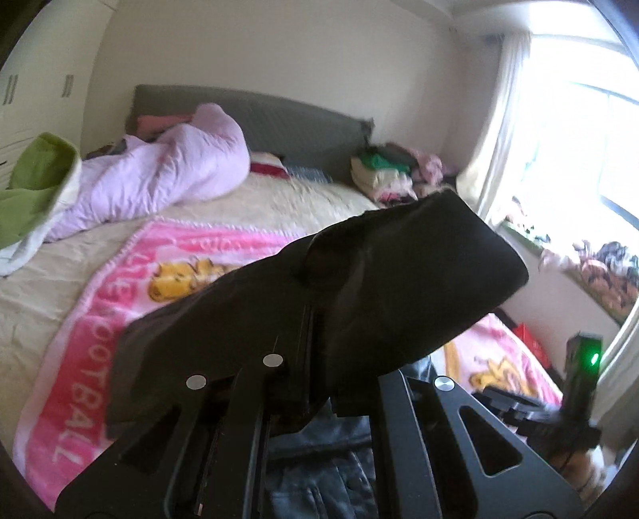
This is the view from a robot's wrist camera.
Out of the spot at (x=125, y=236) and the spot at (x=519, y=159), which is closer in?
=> the spot at (x=125, y=236)
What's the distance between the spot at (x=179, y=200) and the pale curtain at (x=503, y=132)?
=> roughly 7.2 ft
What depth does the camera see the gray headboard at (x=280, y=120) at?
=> roughly 5.7 ft
